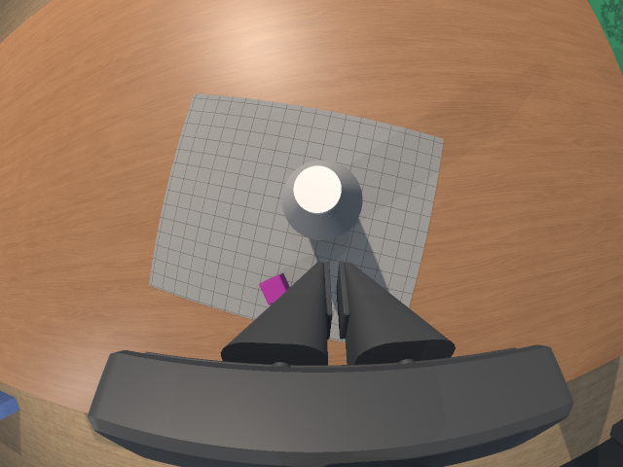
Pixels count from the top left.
Is point 58,188 further away from the camera than the bottle seen at 321,198? Reply YES or NO. YES.
Check the photo: how much farther is point 609,371 than point 389,258? 65.8 cm.
How far is the cube seen at 274,288 from the bottle seen at 321,198? 19.4 cm.
What's the camera's distance to the cube seen at 274,288? 35.5 cm.
Is the distance from the camera to point 289,58 greater than the distance to point 597,375? Reply YES or NO. NO.
Where along the depth axis is point 69,371, counting from the camera? 41.9 cm.
Report the point-to-point distance between point 609,371 and point 69,371. 232.4 cm.
Point 389,258 is how far from point 597,375? 179.9 cm.
